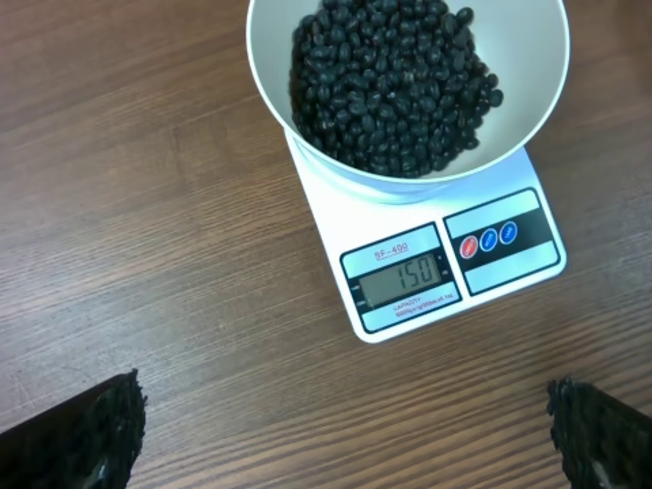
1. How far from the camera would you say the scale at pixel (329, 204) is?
About 0.292m.
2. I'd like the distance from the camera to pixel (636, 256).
About 0.299m.
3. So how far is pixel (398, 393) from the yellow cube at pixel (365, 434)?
No yellow cube in view, so I can't say.
